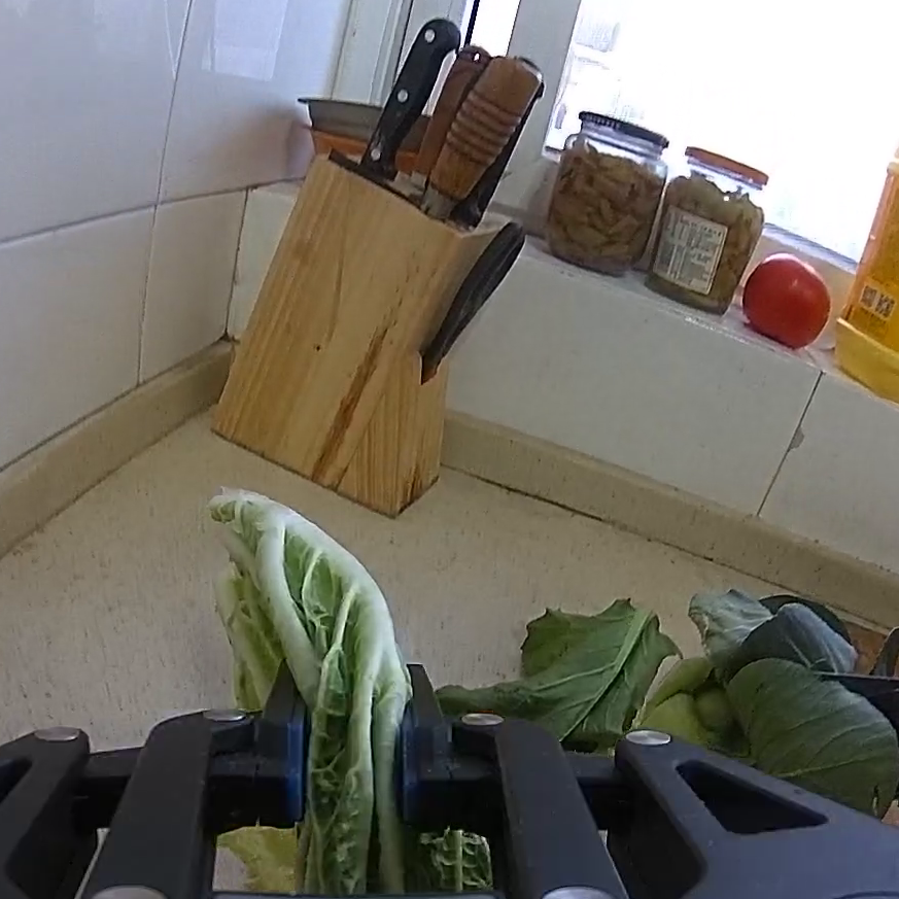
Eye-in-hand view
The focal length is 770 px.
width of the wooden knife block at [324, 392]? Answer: 13.5 cm or so.
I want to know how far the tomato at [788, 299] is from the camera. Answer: 48.6 cm from the camera.
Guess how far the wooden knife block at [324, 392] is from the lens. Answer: Somewhere near 50.3 cm.
